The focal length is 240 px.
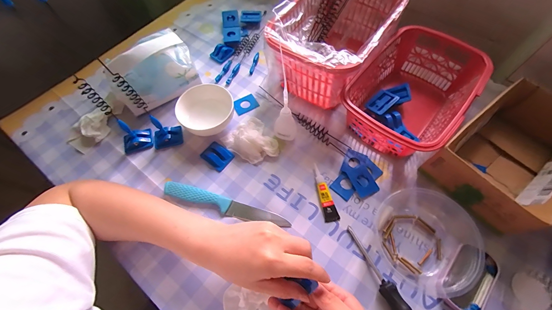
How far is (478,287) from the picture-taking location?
29.0cm

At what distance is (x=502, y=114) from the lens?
1.198 ft

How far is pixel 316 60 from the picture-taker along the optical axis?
0.31 metres

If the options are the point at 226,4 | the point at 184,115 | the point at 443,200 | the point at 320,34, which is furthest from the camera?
the point at 226,4

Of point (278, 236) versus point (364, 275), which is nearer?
point (278, 236)

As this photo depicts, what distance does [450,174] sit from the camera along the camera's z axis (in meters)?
0.31

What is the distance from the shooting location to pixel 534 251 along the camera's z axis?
0.989 ft

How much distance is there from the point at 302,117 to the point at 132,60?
0.28m

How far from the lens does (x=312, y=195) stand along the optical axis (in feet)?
1.15

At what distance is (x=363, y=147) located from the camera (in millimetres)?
386

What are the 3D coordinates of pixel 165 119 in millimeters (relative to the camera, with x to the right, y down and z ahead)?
(-191, -62, 422)

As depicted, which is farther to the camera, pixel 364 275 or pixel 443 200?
pixel 443 200

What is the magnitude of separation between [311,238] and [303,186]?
74 millimetres

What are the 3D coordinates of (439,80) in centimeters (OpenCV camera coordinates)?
(28.4, -12.9, 42.2)

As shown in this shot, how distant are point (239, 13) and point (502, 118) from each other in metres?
0.52

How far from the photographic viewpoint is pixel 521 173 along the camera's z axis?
34.7 cm

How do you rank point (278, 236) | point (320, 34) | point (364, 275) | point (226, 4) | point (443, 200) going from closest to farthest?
1. point (278, 236)
2. point (364, 275)
3. point (443, 200)
4. point (320, 34)
5. point (226, 4)

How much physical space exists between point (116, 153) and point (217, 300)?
27.7 centimetres

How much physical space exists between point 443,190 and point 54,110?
654mm

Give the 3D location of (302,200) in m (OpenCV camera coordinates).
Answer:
(0.038, 0.065, 0.348)

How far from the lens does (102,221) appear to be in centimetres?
27.3

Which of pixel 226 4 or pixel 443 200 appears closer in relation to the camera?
pixel 443 200

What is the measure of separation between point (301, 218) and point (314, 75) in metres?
0.20
